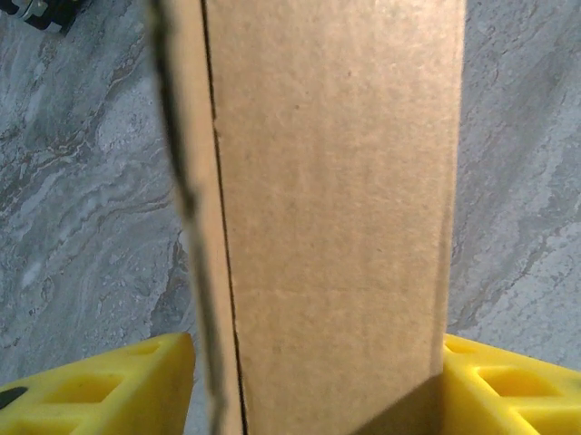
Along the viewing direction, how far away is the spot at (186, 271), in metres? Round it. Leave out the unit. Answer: 0.25
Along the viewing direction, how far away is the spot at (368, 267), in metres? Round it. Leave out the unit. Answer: 0.07
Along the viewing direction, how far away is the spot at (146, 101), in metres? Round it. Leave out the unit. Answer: 0.27
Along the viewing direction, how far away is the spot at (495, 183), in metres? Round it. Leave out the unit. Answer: 0.18
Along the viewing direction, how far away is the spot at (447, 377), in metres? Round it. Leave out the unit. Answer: 0.07
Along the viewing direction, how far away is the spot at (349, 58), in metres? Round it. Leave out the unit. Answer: 0.06
